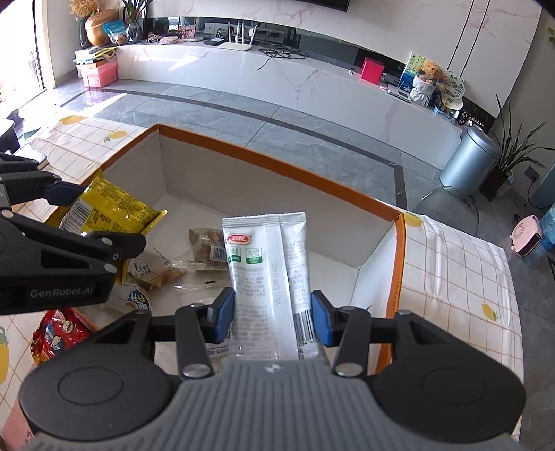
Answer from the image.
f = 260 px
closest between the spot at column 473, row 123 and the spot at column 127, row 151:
The spot at column 127, row 151
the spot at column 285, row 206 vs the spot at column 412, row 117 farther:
The spot at column 412, row 117
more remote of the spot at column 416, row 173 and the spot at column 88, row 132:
The spot at column 416, row 173
